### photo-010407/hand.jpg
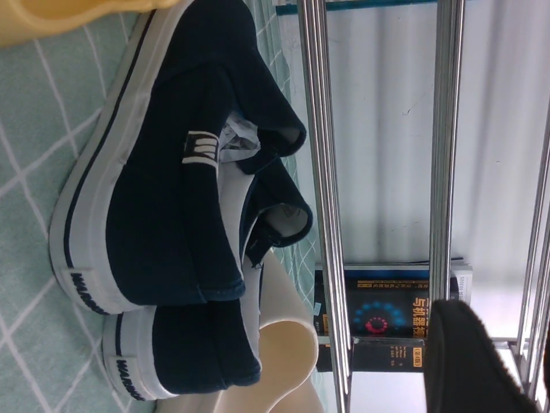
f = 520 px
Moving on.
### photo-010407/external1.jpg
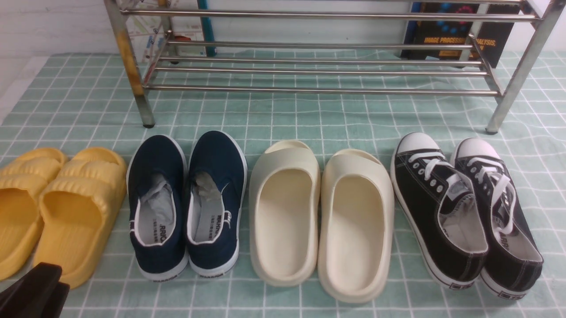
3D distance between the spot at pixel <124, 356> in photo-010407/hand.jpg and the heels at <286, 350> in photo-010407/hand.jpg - 19.6 cm
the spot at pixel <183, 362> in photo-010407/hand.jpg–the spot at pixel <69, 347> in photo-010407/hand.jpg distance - 6.3 cm
